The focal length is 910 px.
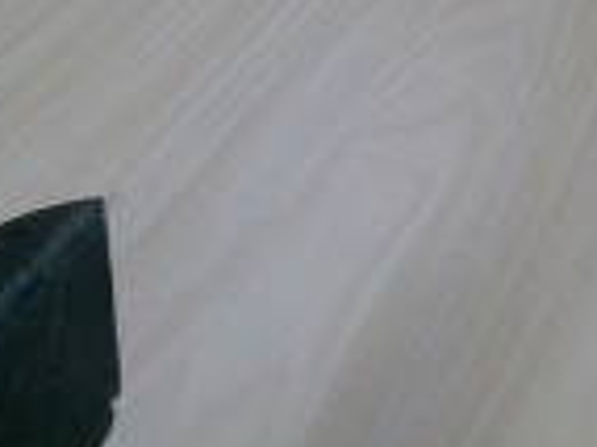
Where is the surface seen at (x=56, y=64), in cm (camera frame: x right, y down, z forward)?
(-7.4, -4.9, 28.5)

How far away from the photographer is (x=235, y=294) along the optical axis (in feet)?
0.80

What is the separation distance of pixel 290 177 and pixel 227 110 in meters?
0.03

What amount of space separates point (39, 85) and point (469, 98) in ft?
0.43

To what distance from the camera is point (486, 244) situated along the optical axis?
0.819 ft

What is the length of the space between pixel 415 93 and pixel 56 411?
20.9cm

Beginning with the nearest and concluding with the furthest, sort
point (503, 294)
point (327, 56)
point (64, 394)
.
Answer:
point (64, 394) → point (503, 294) → point (327, 56)

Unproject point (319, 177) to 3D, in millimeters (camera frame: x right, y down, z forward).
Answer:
(7, -13, 262)

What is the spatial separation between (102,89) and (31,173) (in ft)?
0.11

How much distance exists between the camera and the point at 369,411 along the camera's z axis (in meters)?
0.23

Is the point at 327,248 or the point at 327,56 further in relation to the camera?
the point at 327,56

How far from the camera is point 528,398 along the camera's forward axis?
0.23 meters

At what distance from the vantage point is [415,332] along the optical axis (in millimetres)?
237

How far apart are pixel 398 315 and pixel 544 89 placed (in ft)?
0.30

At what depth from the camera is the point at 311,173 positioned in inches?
10.35

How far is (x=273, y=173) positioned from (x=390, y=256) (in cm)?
4.3

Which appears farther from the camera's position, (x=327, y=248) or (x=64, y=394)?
(x=327, y=248)

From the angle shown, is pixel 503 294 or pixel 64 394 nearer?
pixel 64 394

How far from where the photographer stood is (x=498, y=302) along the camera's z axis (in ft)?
0.79

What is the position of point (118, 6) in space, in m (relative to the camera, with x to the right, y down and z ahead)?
(-0.057, -0.071, 0.297)

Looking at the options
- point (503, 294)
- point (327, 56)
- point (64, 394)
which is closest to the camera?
point (64, 394)

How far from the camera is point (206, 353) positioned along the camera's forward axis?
0.24m

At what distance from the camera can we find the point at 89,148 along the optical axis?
269mm
